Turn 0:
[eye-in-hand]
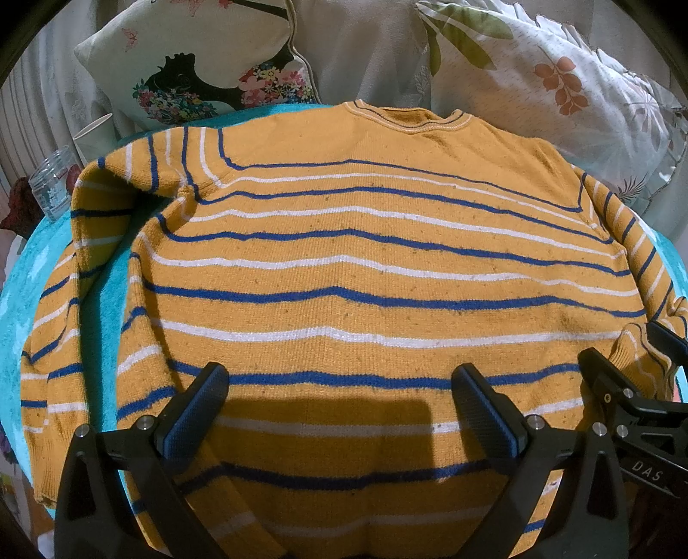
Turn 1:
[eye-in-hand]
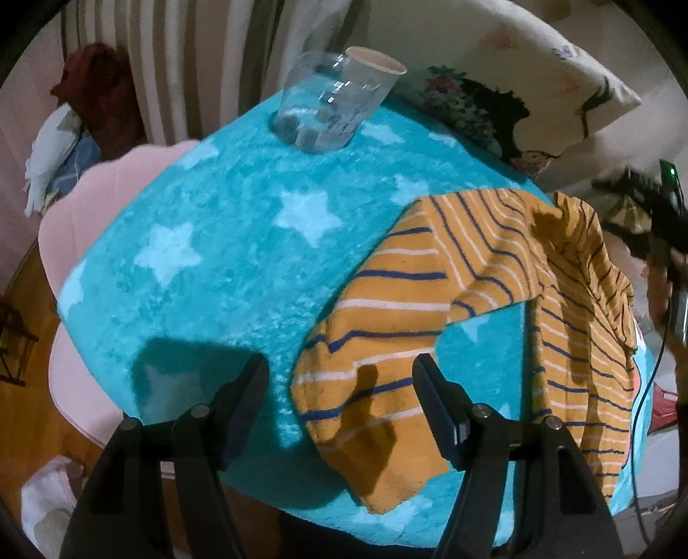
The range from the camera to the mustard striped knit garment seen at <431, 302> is 16.1cm.
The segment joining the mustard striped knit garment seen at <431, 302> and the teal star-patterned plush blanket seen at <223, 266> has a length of 14.2cm.
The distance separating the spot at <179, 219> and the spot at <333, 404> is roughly 17.5cm.
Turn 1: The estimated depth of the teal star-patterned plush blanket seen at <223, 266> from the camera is 17.3cm.
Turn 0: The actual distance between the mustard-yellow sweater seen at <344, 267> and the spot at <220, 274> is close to 6.9cm.
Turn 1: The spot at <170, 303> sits 15.2cm from the camera.
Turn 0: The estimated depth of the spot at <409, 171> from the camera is 18.5cm.
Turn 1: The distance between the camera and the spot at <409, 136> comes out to 29.8cm.
